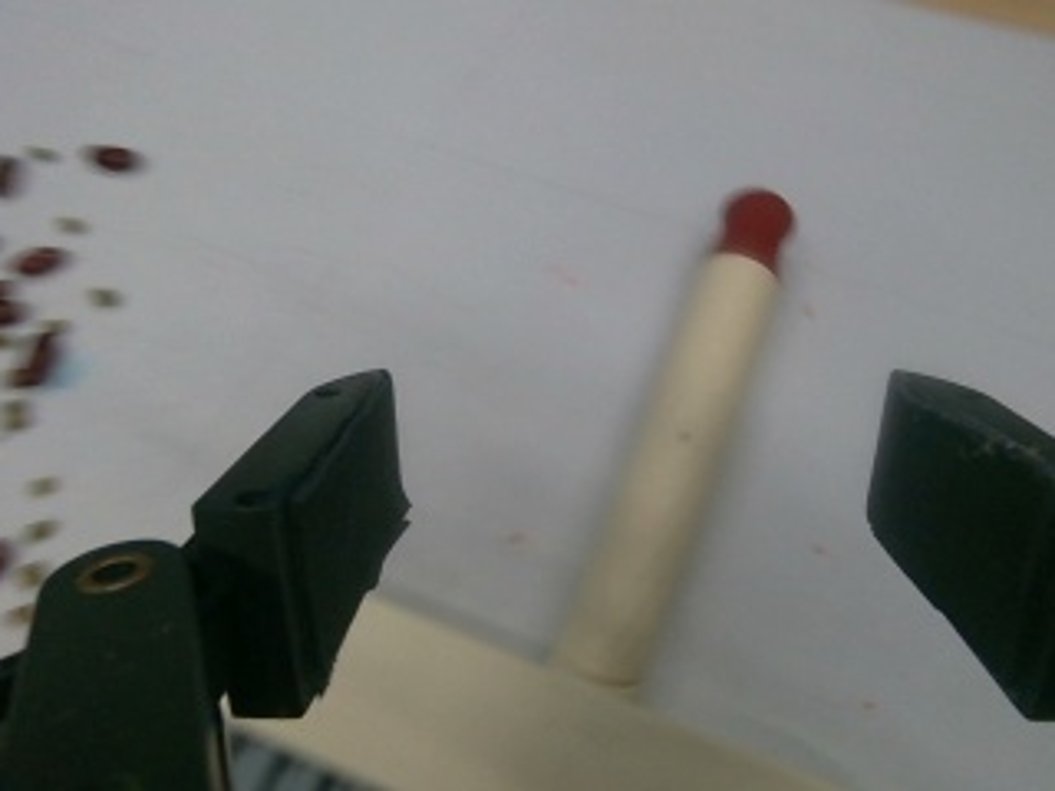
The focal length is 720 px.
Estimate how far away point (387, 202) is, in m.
0.226
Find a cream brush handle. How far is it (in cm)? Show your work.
Position in the image: (674, 459)
Endpoints: (642, 421), (722, 451)
Span in pixels = √((722 − 642)² + (451 − 421)²) = 85 px
Real span ≈ 2.2 cm
Depth = focal length × real span ÷ span in pixels = 720 × 2.2 ÷ 85 = 18.6 cm
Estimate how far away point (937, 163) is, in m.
0.246
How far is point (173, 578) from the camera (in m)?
0.064
